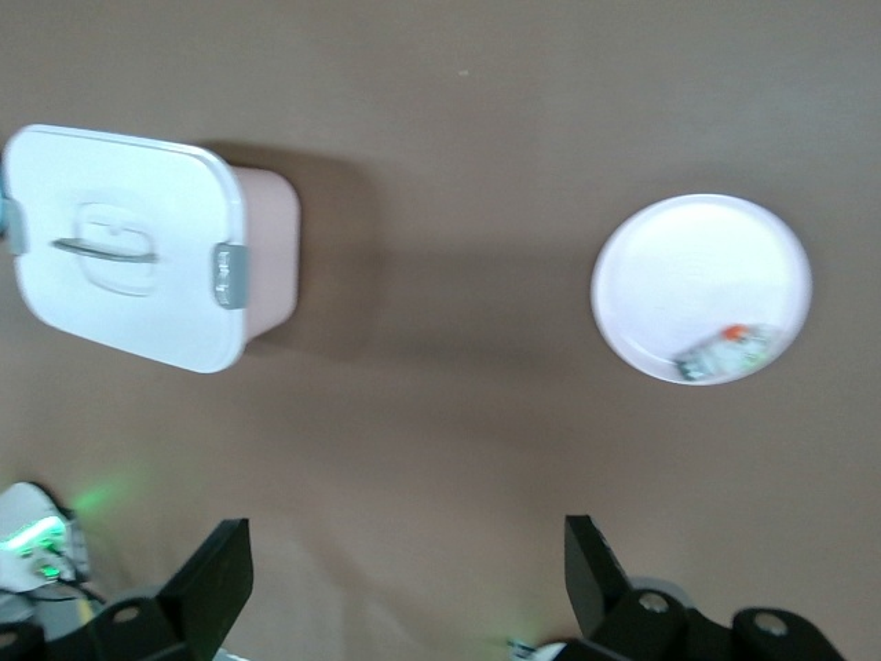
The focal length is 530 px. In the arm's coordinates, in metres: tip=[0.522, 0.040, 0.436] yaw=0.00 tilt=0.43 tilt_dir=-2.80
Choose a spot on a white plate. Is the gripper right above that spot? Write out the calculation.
White plate: pixel (698, 265)
Going straight down, the gripper lands at: (592, 292)
Error right in the image ≈ 0.096 m
Error up in the image ≈ 0.030 m
Image right, in the arm's axes = (cos(yaw), sin(yaw)) = (cos(0.00), sin(0.00)) = (1.000, 0.000)
Image up, in the arm's axes = (-sin(yaw), cos(yaw)) = (0.000, 1.000)
Move = error right × image right + error up × image up = 0.096 × (1.000, 0.000) + 0.030 × (0.000, 1.000) = (0.096, 0.030) m
New position = tip + move = (0.522, 0.040) + (0.096, 0.030) = (0.618, 0.070) m
Length of the move = √(0.096² + 0.030²) = 0.101 m
Lined up (within 0.02 m)? 0.101 ≥ 0.02, so no
